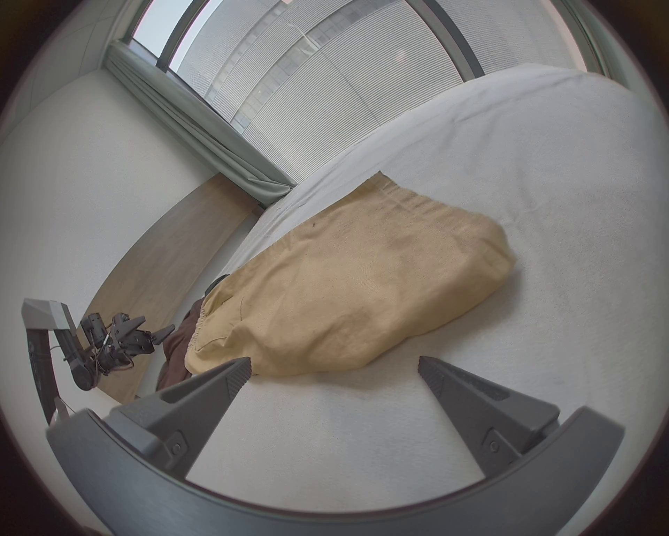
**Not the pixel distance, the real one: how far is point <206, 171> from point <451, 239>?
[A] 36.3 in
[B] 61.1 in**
B

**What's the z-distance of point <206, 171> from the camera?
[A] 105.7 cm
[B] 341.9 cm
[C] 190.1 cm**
A

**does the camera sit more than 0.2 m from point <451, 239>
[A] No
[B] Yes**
A

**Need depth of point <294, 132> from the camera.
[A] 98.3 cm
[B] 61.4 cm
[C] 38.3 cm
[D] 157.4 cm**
A

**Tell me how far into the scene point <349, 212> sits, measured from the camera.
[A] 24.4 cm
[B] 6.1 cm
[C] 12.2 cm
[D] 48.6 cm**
A

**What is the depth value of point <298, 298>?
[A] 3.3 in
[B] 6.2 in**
B

